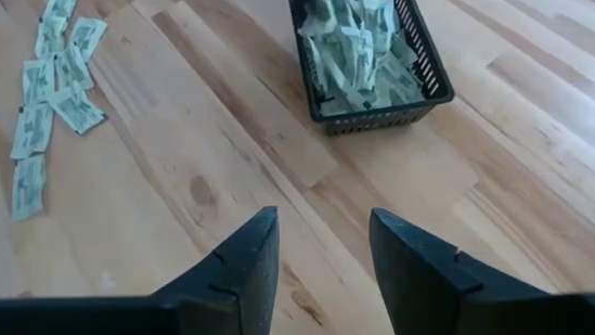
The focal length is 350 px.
If I'm looking through this camera, how far away is pixel <330, 15>? Measure in cm. Leave out the unit. Answer: 30.6
If I'm looking through this camera, how far away is the loose sachets seen at <51, 84>? Measure in cm. Leave out the unit. Answer: 36.8
If I'm looking through this camera, how far away is pixel <116, 245>? Measure in cm. Leave out the unit. Answer: 29.5
If I'm looking through this camera, how far away is the basket seen at <419, 73>? Measure in cm. Leave out the unit. Answer: 30.7
If I'm looking through this camera, how far away is pixel <456, 205>? Measure in cm. Leave out the unit. Answer: 29.1
If I'm looking through this camera, how far away is pixel <131, 20>? Measure in cm. Leave out the unit. Answer: 40.3
